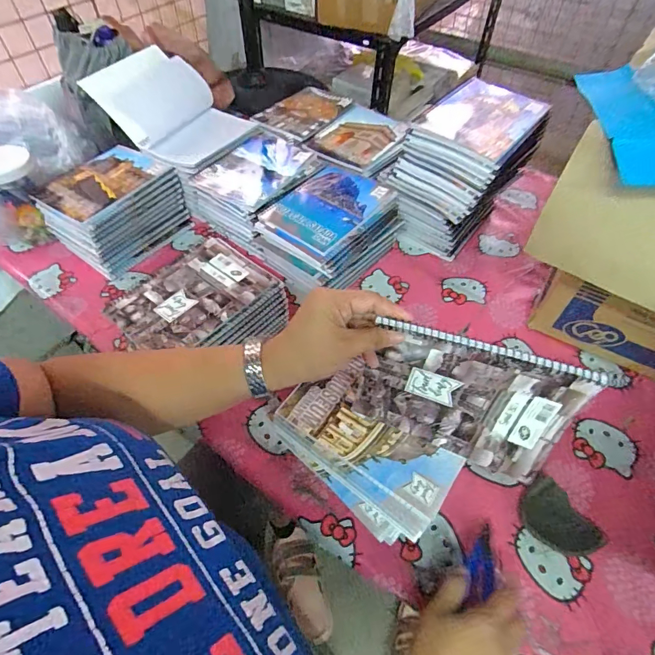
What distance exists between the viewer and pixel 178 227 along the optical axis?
82.5cm

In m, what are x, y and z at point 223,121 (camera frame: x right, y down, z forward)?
(-0.223, -0.442, 0.883)

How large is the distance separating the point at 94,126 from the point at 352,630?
1.297 meters

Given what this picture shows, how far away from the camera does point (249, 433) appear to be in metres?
0.580

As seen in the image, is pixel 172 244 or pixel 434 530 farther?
pixel 172 244

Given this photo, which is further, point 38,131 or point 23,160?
point 38,131

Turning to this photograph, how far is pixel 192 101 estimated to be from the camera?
87.0 centimetres

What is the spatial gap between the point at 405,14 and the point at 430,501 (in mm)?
981

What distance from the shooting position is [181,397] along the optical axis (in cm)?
36.3

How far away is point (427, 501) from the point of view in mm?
412

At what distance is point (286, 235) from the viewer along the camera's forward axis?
66.1cm

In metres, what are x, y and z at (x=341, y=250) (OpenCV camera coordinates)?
(0.023, -0.124, 0.661)

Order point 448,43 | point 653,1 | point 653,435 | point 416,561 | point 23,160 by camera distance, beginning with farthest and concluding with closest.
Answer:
1. point 448,43
2. point 653,1
3. point 23,160
4. point 653,435
5. point 416,561

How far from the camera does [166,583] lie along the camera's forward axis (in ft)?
0.717

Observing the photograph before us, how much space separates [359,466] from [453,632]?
6.37 inches

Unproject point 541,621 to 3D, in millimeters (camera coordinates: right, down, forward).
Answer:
(229, 315, 442)

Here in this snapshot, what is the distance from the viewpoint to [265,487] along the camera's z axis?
0.534 metres

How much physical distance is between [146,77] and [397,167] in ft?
1.815

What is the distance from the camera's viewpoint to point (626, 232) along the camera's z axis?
0.462 meters

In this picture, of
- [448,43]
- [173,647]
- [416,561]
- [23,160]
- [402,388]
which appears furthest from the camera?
[448,43]

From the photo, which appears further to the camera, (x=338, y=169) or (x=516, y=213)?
(x=516, y=213)

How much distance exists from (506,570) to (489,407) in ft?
0.718

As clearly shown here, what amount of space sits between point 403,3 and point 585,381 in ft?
3.009
